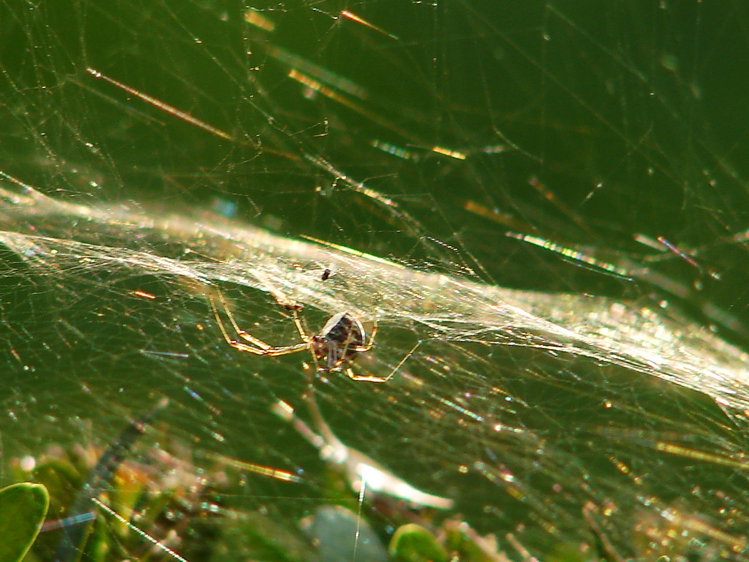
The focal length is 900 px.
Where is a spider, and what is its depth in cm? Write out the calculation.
Position in the image: (319, 345)
Edges: (219, 325), (398, 366)
Size in pixels = √((398 - 219)² + (366 - 325)²) = 184 px
Real size ≈ 1.6 cm
Distance = focal length × real size / size in pixels = 900 × 1.6 / 184 = 7.8 cm
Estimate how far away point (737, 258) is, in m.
0.091
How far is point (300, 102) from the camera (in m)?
0.085
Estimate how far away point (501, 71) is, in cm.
9.1
